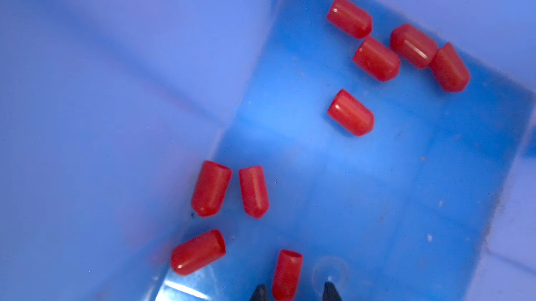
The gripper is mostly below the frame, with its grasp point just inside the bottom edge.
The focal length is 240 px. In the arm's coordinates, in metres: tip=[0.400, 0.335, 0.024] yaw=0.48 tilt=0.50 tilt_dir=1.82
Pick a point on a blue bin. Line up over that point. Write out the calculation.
Blue bin: at (472, 220)
Going straight down, the gripper lands at: (298, 292)
Error right in the picture ≈ 0.081 m
Error up in the picture ≈ 0.026 m
Picture right, in the arm's axes = (cos(yaw), sin(yaw)) = (cos(0.48), sin(0.48)) = (0.887, 0.462)
Picture up, in the arm's axes = (-sin(yaw), cos(yaw)) = (-0.462, 0.887)
Move = error right · picture right + error up · picture up = 0.081 · (0.887, 0.462) + 0.026 · (-0.462, 0.887) = (0.060, 0.060) m
New position = tip + move = (0.400, 0.335) + (0.060, 0.060) = (0.460, 0.395) m
Distance to move = √(0.060² + 0.060²) = 0.085 m
Lined up already (within 0.02 m)? 0.085 ≥ 0.02, so no
